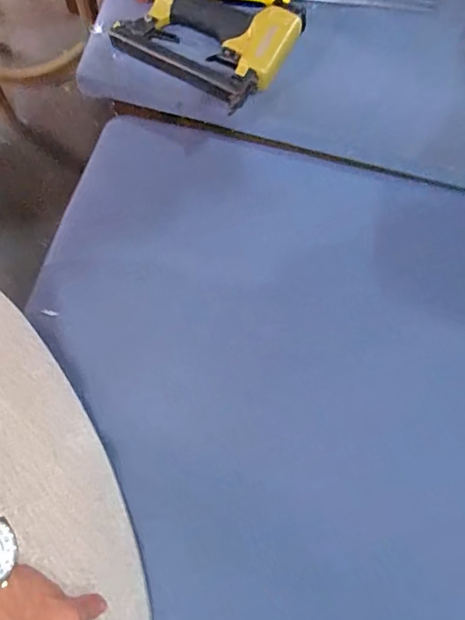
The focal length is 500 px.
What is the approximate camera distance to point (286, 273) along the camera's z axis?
1.947ft

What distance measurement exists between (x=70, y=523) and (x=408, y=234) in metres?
0.469

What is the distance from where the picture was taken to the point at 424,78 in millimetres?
617

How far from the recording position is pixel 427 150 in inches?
24.37

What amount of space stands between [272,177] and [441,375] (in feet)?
0.974

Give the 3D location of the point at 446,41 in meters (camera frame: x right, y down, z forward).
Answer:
(0.253, -0.321, 0.621)

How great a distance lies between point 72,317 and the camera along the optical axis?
568 millimetres

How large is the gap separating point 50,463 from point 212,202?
0.346m

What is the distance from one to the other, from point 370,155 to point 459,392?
290 millimetres

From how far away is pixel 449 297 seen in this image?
0.605m

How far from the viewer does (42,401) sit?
1.504 ft

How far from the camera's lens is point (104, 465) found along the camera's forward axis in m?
0.500

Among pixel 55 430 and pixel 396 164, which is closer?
pixel 55 430

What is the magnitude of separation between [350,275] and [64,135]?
1.156 meters

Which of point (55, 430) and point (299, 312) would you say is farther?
point (299, 312)

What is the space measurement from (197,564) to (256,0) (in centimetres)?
68.3

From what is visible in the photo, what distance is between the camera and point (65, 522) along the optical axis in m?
0.400

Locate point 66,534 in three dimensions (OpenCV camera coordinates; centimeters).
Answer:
(-13.2, 17.6, 39.4)

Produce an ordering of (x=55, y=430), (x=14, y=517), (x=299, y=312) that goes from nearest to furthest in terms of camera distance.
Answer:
1. (x=14, y=517)
2. (x=55, y=430)
3. (x=299, y=312)

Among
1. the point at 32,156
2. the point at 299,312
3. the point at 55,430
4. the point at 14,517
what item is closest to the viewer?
the point at 14,517

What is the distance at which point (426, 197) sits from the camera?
615mm

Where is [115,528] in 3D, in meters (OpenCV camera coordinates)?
(-0.111, 0.205, 0.474)

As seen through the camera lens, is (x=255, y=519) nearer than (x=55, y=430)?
No
